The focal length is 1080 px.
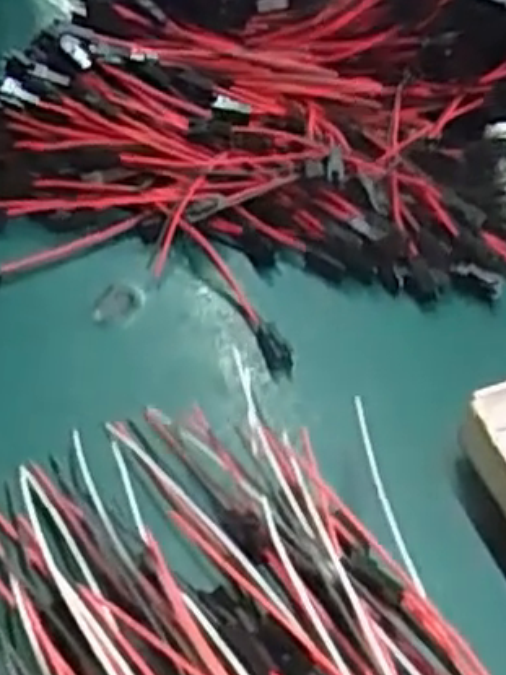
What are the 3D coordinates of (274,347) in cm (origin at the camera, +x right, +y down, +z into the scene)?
(0.7, 0.3, 38.4)

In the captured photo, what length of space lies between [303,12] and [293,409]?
0.720 ft

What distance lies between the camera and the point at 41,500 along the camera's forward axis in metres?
0.332

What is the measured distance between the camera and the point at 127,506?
1.073 feet

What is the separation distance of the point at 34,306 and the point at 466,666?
0.201m

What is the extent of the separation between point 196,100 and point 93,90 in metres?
0.045

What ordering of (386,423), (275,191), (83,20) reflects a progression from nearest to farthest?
(386,423)
(275,191)
(83,20)

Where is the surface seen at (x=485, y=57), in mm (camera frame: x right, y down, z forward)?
(99, -119, 452)

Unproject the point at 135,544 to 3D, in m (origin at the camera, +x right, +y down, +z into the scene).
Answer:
(-0.033, 0.058, 0.315)

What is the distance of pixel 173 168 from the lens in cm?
44.2

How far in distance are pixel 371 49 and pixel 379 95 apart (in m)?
0.030

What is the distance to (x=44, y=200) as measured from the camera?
44.0 cm

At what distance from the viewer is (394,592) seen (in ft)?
0.961

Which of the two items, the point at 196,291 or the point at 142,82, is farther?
the point at 142,82

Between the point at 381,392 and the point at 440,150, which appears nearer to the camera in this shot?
the point at 381,392

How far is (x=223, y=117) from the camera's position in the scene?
0.459 m

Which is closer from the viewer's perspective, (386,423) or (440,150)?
(386,423)

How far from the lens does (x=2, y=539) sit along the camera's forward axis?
1.052ft

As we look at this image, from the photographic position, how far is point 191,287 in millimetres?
414

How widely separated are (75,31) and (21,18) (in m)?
0.110

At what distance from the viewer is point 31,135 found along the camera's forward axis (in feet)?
1.482

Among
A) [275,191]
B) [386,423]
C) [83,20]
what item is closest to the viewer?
[386,423]

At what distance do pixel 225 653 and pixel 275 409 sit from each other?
0.112 meters
